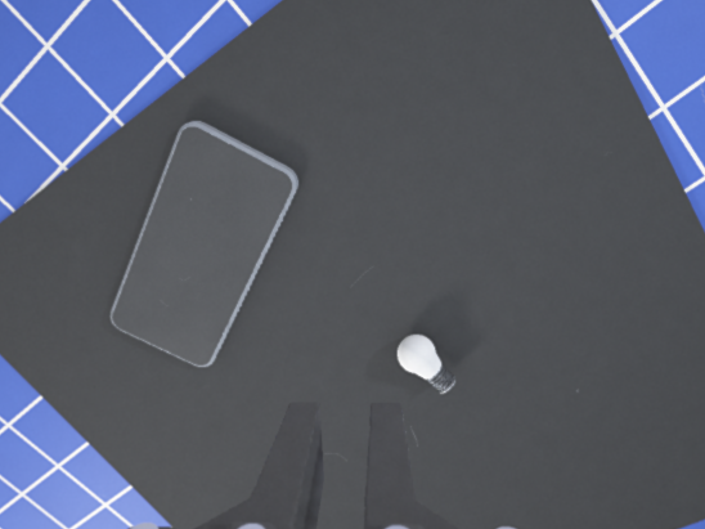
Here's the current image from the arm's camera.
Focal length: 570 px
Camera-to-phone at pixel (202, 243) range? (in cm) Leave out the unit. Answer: 33.4
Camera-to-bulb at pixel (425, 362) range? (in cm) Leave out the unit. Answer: 33.3
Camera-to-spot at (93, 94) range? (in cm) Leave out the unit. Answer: 31.8
